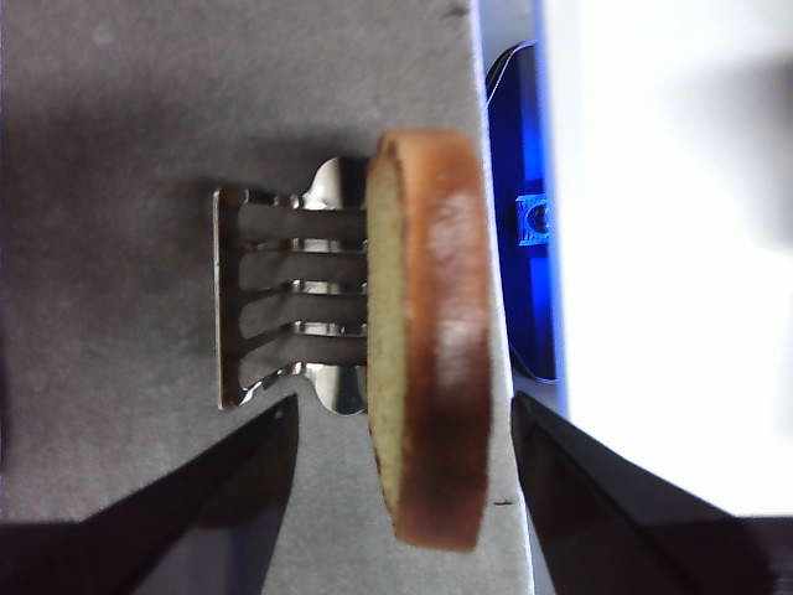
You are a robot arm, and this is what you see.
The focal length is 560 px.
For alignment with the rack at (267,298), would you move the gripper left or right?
left
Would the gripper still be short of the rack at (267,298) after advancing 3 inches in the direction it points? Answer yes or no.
yes
